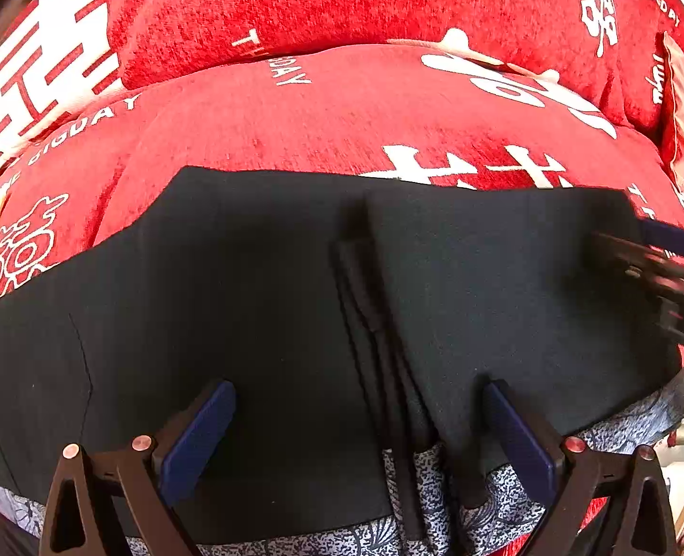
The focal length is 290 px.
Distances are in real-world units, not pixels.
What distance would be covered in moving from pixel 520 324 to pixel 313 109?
0.696ft

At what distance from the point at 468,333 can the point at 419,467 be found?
2.14 inches

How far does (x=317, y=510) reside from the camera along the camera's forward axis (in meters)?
0.085

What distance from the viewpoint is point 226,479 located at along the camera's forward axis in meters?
0.089

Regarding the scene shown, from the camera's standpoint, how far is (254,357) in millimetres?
107

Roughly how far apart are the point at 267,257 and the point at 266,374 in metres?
0.047

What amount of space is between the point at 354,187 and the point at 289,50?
0.303m

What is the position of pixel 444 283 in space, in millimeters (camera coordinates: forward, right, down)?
(105, 38, 2)

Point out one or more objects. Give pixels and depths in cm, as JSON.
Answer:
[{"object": "red sofa cover", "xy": [306, 112], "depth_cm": 20.7}]

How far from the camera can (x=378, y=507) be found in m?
0.086

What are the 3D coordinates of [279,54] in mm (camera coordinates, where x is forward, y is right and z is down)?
(291, -84, -287)

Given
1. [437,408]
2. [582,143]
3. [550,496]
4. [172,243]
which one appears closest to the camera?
[550,496]

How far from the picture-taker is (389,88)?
0.235 meters

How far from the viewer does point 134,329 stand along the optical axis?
10.8cm

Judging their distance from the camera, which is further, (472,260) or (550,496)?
(472,260)

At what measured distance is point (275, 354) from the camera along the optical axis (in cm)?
10.8

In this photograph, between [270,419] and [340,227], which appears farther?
[340,227]

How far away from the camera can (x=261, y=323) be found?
11.2 centimetres
